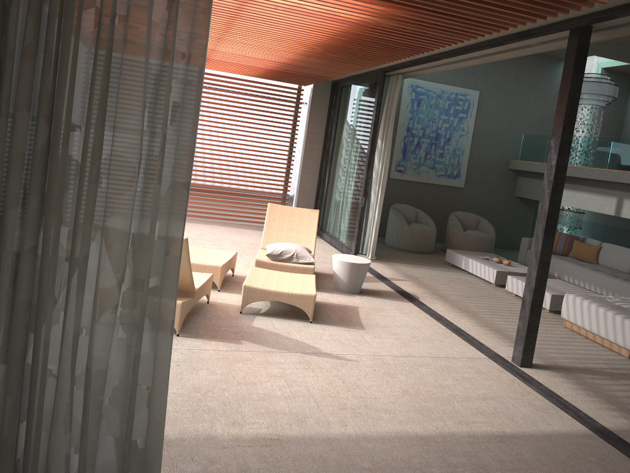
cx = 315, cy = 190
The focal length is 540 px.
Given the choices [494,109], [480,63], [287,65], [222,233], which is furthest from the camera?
[494,109]

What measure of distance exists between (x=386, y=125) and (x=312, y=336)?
459 cm

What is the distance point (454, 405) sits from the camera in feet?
12.5

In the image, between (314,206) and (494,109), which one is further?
(494,109)

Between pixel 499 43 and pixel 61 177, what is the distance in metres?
4.74

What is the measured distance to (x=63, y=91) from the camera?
171 cm

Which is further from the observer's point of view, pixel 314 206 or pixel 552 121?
pixel 552 121

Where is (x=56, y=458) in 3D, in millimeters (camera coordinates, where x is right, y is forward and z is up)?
(-883, 1861, -915)

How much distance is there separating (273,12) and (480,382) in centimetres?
359

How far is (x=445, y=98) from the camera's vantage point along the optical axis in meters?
11.2

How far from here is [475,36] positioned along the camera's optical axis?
462 centimetres

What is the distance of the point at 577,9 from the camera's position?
140 inches

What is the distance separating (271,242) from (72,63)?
17.6 ft

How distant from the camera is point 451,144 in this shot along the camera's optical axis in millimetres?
11386

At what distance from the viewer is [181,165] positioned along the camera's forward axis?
6.12ft

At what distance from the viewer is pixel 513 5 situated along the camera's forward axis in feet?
12.0

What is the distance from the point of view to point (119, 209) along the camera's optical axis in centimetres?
179

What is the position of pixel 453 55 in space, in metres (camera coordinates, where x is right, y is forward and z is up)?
(1.59, 6.27, 1.56)

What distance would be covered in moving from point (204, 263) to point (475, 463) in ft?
11.3

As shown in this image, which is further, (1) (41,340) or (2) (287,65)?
(2) (287,65)

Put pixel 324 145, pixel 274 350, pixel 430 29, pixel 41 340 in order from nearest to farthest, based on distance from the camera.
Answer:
pixel 41 340 → pixel 274 350 → pixel 430 29 → pixel 324 145

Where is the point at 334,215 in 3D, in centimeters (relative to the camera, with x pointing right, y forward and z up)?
(35, 955, -44)

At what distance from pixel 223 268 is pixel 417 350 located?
2162 mm
